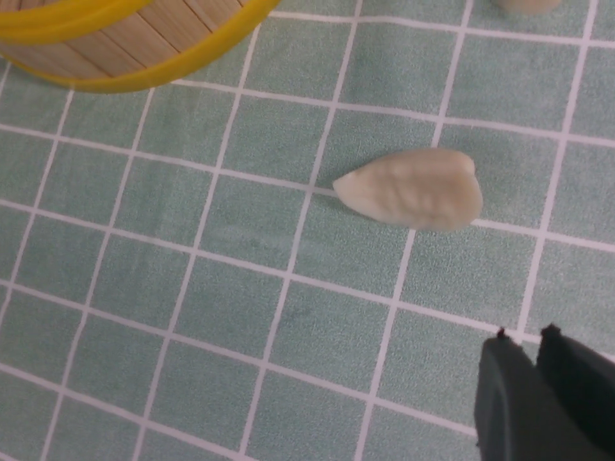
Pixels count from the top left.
- distance camera to point (573, 57) (metres): 0.240
- Distance (point (339, 281), the off-white dumpling at (410, 188)) (metres): 0.051
- real distance point (573, 45) to point (409, 301) (metres): 0.124
- line length point (515, 385) to point (573, 57) (metres): 0.190
